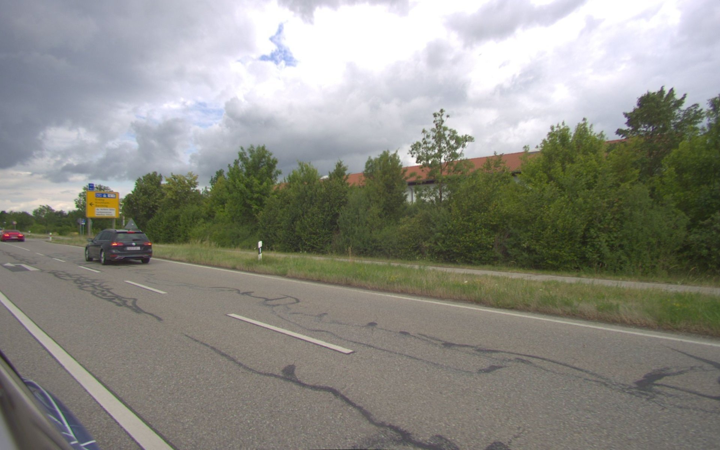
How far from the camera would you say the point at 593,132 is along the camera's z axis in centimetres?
1726

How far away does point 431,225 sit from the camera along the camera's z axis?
18.0m

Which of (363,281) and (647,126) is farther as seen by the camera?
(647,126)

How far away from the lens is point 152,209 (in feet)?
146

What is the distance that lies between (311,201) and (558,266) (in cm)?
1498

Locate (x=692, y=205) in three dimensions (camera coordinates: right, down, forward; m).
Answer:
(11.38, -0.59, 12.60)

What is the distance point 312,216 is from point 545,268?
44.1 ft

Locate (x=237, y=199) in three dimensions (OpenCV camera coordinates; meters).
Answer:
(-10.14, -2.06, 32.61)

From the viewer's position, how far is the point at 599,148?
17.0 m

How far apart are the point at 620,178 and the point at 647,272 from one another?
346 cm

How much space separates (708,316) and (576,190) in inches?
375

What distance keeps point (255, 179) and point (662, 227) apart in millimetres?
25776

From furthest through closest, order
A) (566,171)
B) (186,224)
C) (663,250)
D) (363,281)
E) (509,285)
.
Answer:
(186,224) → (566,171) → (663,250) → (363,281) → (509,285)

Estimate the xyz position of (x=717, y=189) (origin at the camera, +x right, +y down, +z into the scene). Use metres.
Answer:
(11.04, -1.02, 11.36)

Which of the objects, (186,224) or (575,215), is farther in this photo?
(186,224)

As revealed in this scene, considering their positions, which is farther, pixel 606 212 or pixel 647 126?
pixel 647 126

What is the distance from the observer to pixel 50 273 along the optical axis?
12.9 metres

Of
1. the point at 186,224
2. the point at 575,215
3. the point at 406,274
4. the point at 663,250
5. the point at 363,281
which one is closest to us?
the point at 363,281

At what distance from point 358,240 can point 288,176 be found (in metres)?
14.6

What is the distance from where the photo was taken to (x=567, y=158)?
17.5 meters

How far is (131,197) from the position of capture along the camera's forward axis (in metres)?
45.0

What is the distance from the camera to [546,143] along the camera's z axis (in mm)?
17997

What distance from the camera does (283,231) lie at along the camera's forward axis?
25.4 meters
